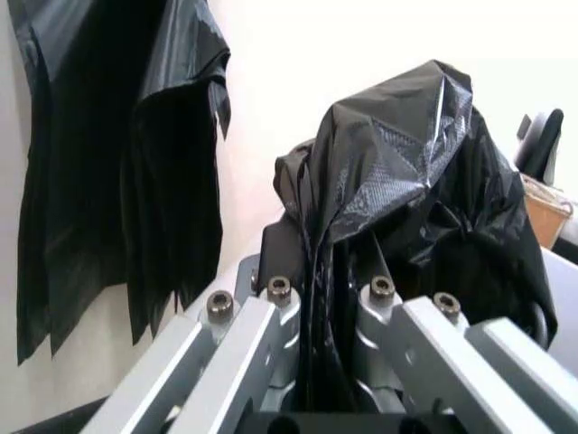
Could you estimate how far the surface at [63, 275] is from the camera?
0.289 meters

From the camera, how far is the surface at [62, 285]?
0.292 meters

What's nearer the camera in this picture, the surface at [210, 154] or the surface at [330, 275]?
the surface at [330, 275]

